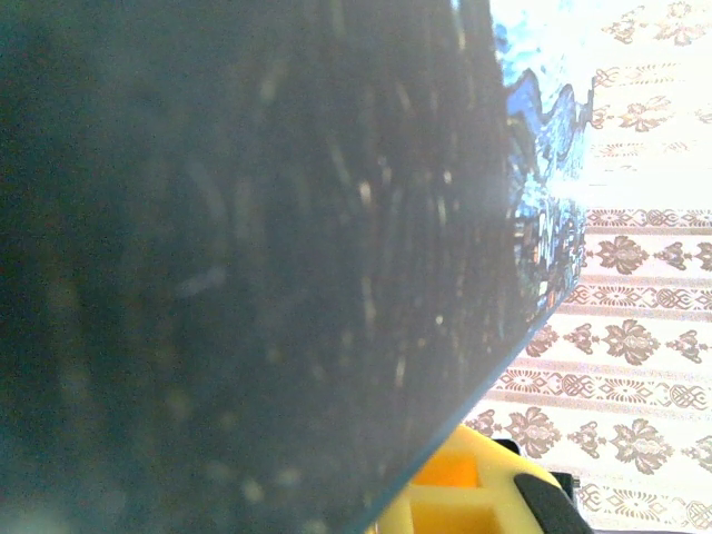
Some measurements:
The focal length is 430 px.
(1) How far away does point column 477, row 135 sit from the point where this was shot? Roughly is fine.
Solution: Approximately 3in
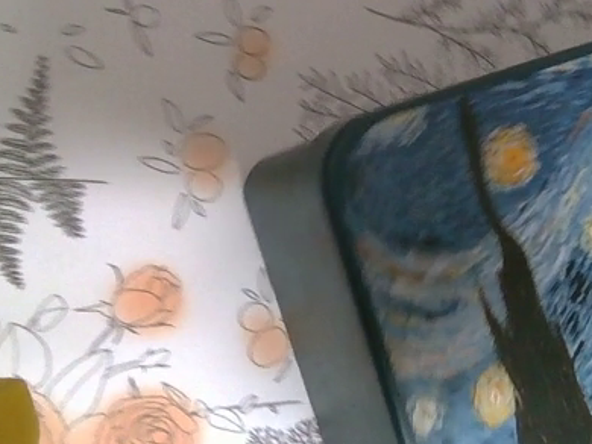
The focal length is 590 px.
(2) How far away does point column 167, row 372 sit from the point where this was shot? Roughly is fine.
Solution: Approximately 7in
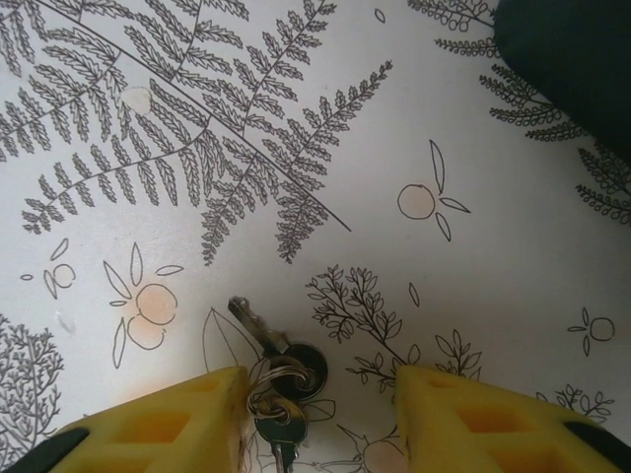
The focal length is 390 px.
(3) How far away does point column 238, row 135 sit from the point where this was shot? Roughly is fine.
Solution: Approximately 3in
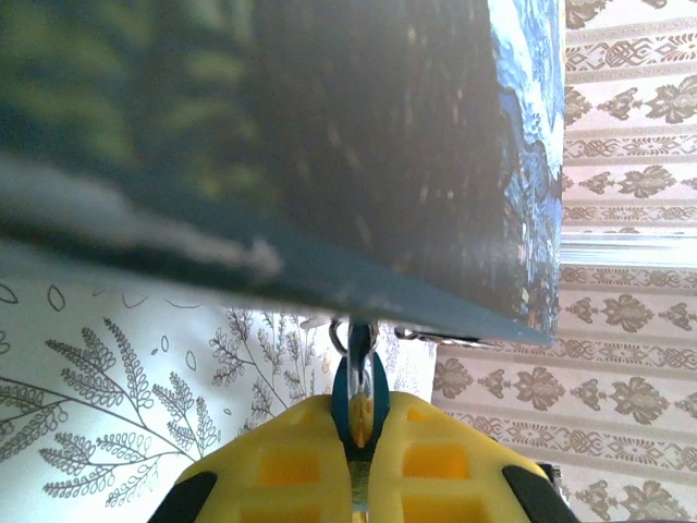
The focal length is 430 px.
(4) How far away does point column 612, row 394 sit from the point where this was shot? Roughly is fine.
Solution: Approximately 24in
